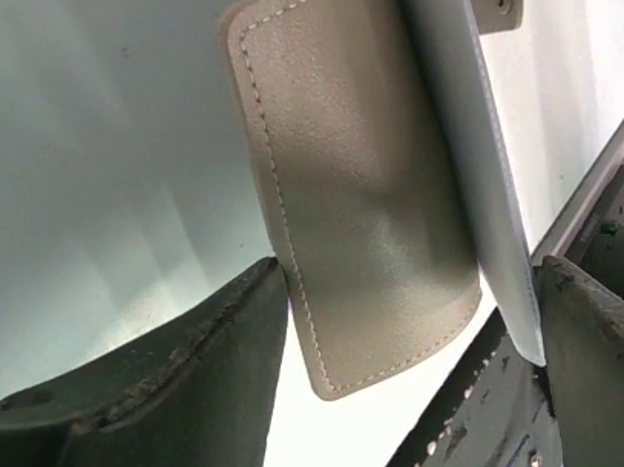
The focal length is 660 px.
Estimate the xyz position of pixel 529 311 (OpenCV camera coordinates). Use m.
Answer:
(0.047, 0.017, 0.138)

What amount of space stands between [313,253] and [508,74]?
0.667ft

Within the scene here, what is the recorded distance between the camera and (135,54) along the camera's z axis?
15.1 centimetres

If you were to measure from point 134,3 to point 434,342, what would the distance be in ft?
0.344

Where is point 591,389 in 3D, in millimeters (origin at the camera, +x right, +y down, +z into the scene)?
(44, 25, 100)

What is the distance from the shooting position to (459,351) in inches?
10.99

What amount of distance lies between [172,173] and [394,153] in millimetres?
54

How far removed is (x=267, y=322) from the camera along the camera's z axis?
0.433ft

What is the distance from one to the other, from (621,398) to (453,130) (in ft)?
0.247

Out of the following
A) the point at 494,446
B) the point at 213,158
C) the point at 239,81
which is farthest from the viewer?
the point at 494,446

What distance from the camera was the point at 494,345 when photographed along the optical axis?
30.3cm

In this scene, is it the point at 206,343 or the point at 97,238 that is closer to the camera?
the point at 206,343

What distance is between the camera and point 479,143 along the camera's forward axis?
13.5 centimetres

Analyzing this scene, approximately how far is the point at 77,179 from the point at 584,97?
0.334 metres

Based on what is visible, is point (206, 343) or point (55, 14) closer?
point (206, 343)

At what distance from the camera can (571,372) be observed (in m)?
0.114

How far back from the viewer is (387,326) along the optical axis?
0.505 ft

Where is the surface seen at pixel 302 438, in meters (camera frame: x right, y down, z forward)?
(-0.002, 0.062, 0.205)

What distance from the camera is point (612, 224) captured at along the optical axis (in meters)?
0.391

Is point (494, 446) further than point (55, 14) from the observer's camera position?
Yes

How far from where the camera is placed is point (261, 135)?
0.127m

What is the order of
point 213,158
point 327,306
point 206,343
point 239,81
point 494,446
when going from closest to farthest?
point 206,343, point 239,81, point 327,306, point 213,158, point 494,446

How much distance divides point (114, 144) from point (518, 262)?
9.1 centimetres
